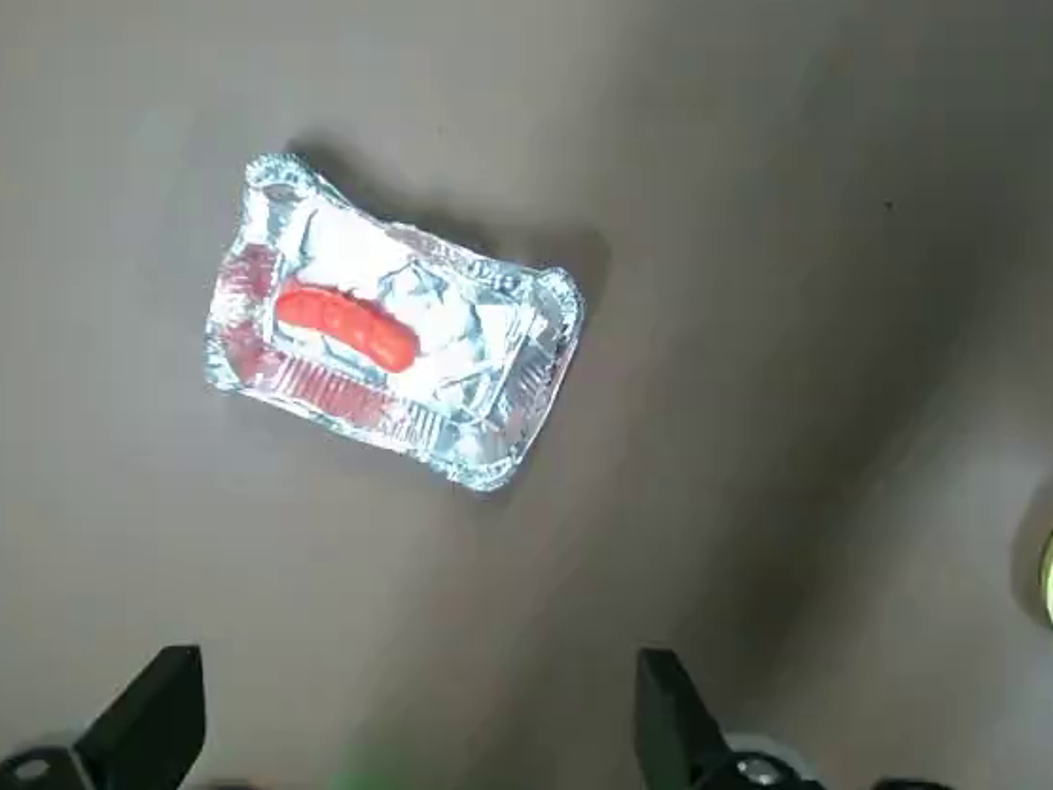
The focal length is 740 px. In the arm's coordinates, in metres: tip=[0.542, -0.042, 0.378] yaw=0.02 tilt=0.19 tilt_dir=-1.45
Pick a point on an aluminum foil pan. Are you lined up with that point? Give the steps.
Aluminum foil pan: pixel (419, 345)
Spot straight below the gripper: (450, 330)
Offset right in the image ≈ -0.021 m
Offset up in the image ≈ -0.011 m
Image right, in the arm's axes = (cos(yaw), sin(yaw)) = (cos(0.02), sin(0.02)) = (1.000, 0.020)
Image up, in the arm's axes = (-sin(yaw), cos(yaw)) = (-0.020, 1.000)
Move = offset right × image right + offset up × image up = -0.021 × (1.000, 0.020) + (-0.011) × (-0.020, 1.000) = (-0.021, -0.011) m
Goal = tip + move = (0.542, -0.042) + (-0.021, -0.011) = (0.521, -0.053) m
Length of the move = √((-0.021)² + (-0.011)²) = 0.024 m
Lined up (within 0.02 m)? 0.024 ≥ 0.02, so no
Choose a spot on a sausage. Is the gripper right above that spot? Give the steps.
Sausage: pixel (319, 307)
Spot straight below the gripper: (450, 330)
Offset right in the image ≈ -0.088 m
Offset up in the image ≈ 0.017 m
Image right, in the arm's axes = (cos(yaw), sin(yaw)) = (cos(0.02), sin(0.02)) = (1.000, 0.020)
Image up, in the arm's axes = (-sin(yaw), cos(yaw)) = (-0.020, 1.000)
Move = offset right × image right + offset up × image up = -0.088 × (1.000, 0.020) + 0.017 × (-0.020, 1.000) = (-0.088, 0.015) m
Goal = tip + move = (0.542, -0.042) + (-0.088, 0.015) = (0.454, -0.027) m
Length of the move = √((-0.088)² + 0.015²) = 0.089 m
Lined up (within 0.02 m)? 0.089 ≥ 0.02, so no
